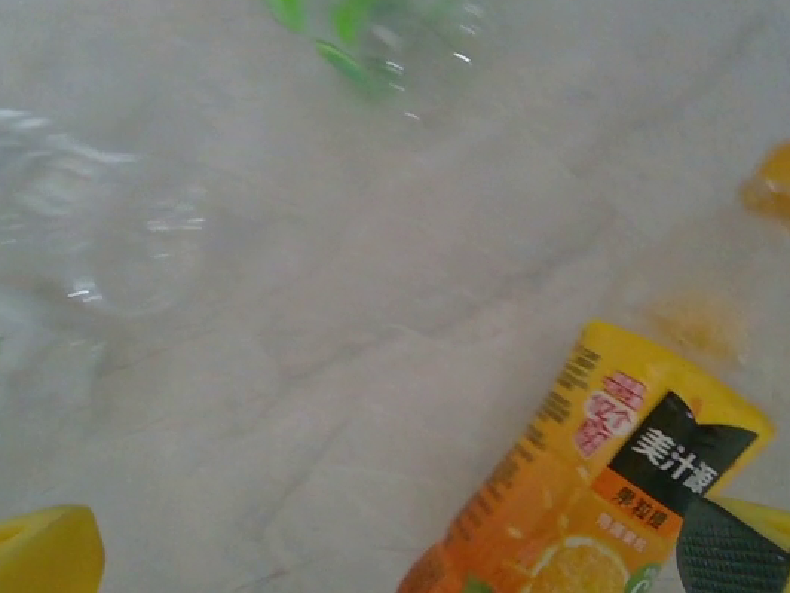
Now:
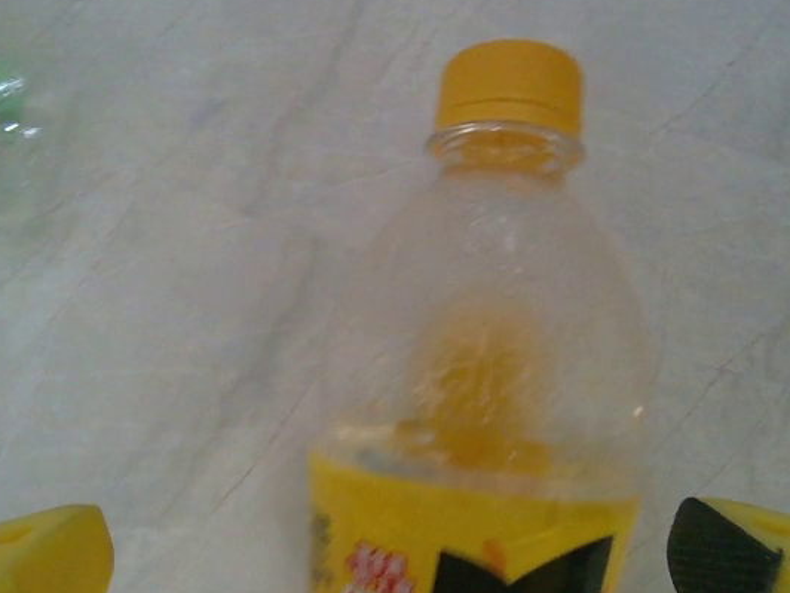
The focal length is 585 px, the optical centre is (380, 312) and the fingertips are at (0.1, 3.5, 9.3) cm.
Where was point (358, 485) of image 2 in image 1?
[630, 343]
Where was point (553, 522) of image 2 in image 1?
[736, 406]
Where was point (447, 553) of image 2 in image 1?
[673, 393]
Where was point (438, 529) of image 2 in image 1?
[672, 380]
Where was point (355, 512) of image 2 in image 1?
[621, 356]
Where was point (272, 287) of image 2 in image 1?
[569, 226]
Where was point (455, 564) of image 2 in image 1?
[674, 400]
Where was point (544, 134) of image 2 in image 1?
out of view
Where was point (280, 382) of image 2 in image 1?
[547, 286]
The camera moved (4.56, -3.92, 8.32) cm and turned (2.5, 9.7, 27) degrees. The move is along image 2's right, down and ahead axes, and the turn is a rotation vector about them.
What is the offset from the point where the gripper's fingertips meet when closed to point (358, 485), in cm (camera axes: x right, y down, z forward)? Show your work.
Match in image 1: (630, 343)
Lens distortion: small
Without the rotation = (630, 343) rotated by (-2.5, -9.7, -27) degrees = (516, 277)
Disparity in y = 277 - 485 = -208 px
Pixels from centre = 277 - 312 = -35 px
Depth = (focal length * move down - pixels from centre * move ahead) / disparity = (585 * (-3.92) - (-35) * 8.32) / (-208) = (-2293.2 - (-291.2)) / (-208) = -2002 / (-208) = 9.6 cm
Right of the camera = (x - centre x) * depth / focal length = (358 - 380) * 9.6 / 585 = -0.4 cm
Down from the camera = (y - centre y) * depth / focal length = (485 - 312) * 9.6 / 585 = 2.8 cm
Offset = (right, down, depth) - fingertips = (-0.4, 2.8, 9.6) - (0.1, 3.5, 9.3) = (-0.5, -0.7, 0.3) cm
Between the fingers? maybe
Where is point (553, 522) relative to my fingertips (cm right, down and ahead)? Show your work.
Match in image 1: (736, 406)
Lens distortion: small
Without the rotation = (736, 406) rotated by (-2.5, -9.7, -27) degrees = (624, 286)
Disparity in y = 286 - 522 = -236 px
Pixels from centre = 286 - 312 = -26 px
Depth = (focal length * move down - pixels from centre * move ahead) / disparity = (585 * (-3.92) - (-26) * 8.32) / (-236) = (-2293.2 - (-216.32)) / (-236) = -2076.88 / (-236) = 8.8 cm
Right of the camera = (x - centre x) * depth / focal length = (553 - 380) * 8.8 / 585 = 2.6 cm
Down from the camera = (y - centre y) * depth / focal length = (522 - 312) * 8.8 / 585 = 3.2 cm
Offset = (right, down, depth) - fingertips = (2.6, 3.2, 8.8) - (0.1, 3.5, 9.3) = (2.5, -0.3, -0.5) cm
Between the fingers? maybe
